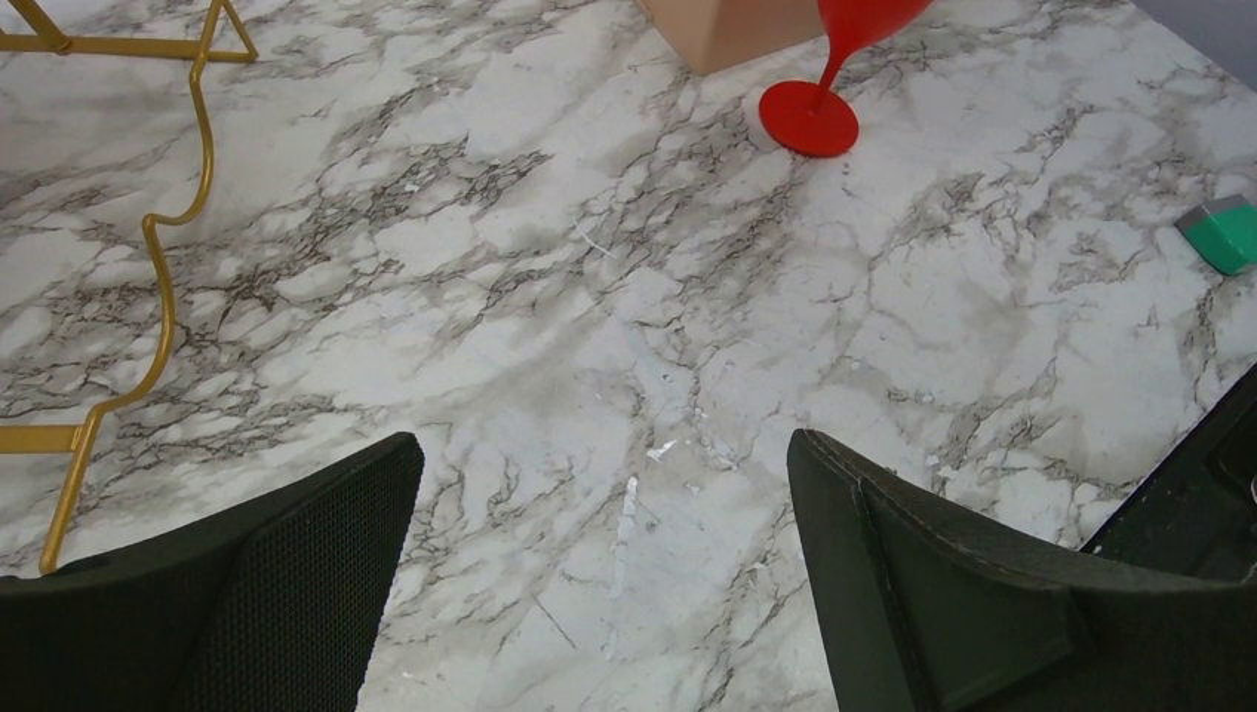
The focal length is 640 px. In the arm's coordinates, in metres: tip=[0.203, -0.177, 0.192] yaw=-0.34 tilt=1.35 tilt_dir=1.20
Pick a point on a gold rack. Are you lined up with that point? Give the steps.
Gold rack: at (37, 436)
Where the gripper would land, going straight down: (575, 575)
Gap right in the picture ≈ -0.226 m
Gap up in the picture ≈ 0.045 m
Picture right, in the arm's axes = (cos(yaw), sin(yaw)) = (cos(-0.34), sin(-0.34)) = (0.943, -0.333)
Picture up, in the arm's axes = (-sin(yaw), cos(yaw)) = (0.333, 0.943)
Move = gap right * picture right + gap up * picture up = -0.226 * (0.943, -0.333) + 0.045 * (0.333, 0.943) = (-0.198, 0.118) m
Goal = tip + move = (0.203, -0.177) + (-0.198, 0.118) = (0.005, -0.059) m
Length of the move = sqrt((-0.198)^2 + 0.118^2) = 0.230 m
Lined up (within 0.02 m)? 0.230 >= 0.02, so no
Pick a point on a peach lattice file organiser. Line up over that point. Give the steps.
Peach lattice file organiser: at (722, 33)
Where the gripper would land, going straight down: (575, 575)
Gap right in the picture ≈ 0.089 m
Gap up in the picture ≈ 0.355 m
Picture right, in the arm's axes = (cos(yaw), sin(yaw)) = (cos(-0.34), sin(-0.34)) = (0.943, -0.333)
Picture up, in the arm's axes = (-sin(yaw), cos(yaw)) = (0.333, 0.943)
Move = gap right * picture right + gap up * picture up = 0.089 * (0.943, -0.333) + 0.355 * (0.333, 0.943) = (0.202, 0.305) m
Goal = tip + move = (0.203, -0.177) + (0.202, 0.305) = (0.405, 0.128) m
Length of the move = sqrt(0.202^2 + 0.305^2) = 0.366 m
Lined up already (within 0.02 m)? 0.366 >= 0.02, so no
